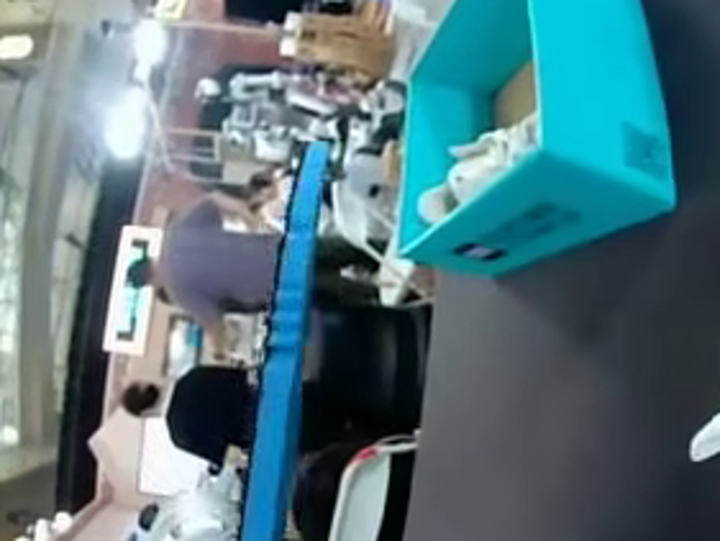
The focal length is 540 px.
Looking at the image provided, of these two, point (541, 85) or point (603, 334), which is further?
point (603, 334)

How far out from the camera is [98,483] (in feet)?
20.364

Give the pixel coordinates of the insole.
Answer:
(267, 539)

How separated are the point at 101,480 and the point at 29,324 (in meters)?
2.329

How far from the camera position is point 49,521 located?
5787 mm

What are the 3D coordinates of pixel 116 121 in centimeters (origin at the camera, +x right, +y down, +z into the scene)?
(-286.4, -196.4, 600.3)

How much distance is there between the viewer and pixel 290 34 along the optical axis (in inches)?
208.19

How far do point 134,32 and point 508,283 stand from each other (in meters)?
6.517

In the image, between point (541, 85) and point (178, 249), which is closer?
point (541, 85)

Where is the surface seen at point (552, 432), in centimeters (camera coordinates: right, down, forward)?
(20.5, 15.9, 52.4)

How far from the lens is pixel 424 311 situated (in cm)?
212.9

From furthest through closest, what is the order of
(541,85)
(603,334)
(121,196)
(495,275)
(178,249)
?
(121,196)
(178,249)
(495,275)
(603,334)
(541,85)

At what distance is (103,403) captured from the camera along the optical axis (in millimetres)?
6497

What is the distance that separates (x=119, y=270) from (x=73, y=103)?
2292mm

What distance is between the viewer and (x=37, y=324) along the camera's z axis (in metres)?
6.050

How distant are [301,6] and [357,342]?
5128mm

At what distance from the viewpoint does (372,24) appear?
17.132 feet

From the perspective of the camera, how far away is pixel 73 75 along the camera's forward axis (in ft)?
18.796
